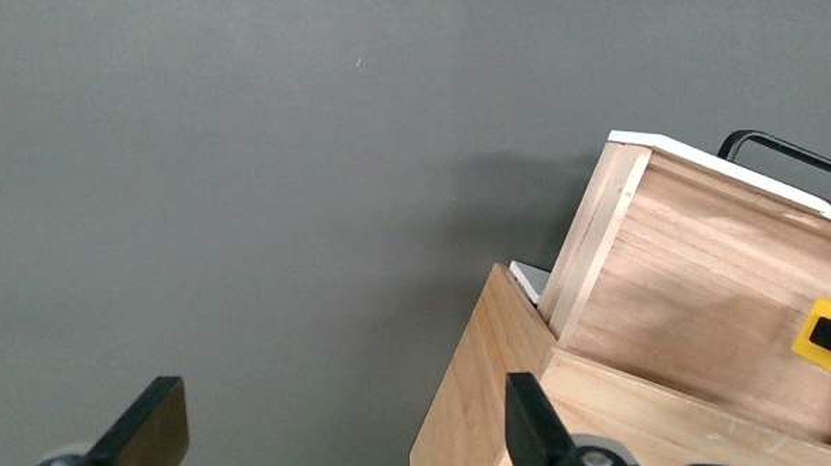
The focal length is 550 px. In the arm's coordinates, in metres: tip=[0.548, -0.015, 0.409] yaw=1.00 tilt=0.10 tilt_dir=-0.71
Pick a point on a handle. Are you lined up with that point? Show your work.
Handle: at (772, 141)
Spot straight below the gripper: (378, 189)
Error right in the image ≈ 0.307 m
Error up in the image ≈ 0.055 m
Image right, in the arm's axes = (cos(yaw), sin(yaw)) = (cos(1.00), sin(1.00)) = (0.540, 0.841)
Image up, in the arm's axes = (-sin(yaw), cos(yaw)) = (-0.841, 0.540)
Move = error right × image right + error up × image up = 0.307 × (0.540, 0.841) + 0.055 × (-0.841, 0.540) = (0.120, 0.288) m
New position = tip + move = (0.548, -0.015) + (0.120, 0.288) = (0.668, 0.273) m
Length of the move = √(0.120² + 0.288²) = 0.312 m
Lined up (within 0.02 m)? 0.312 ≥ 0.02, so no
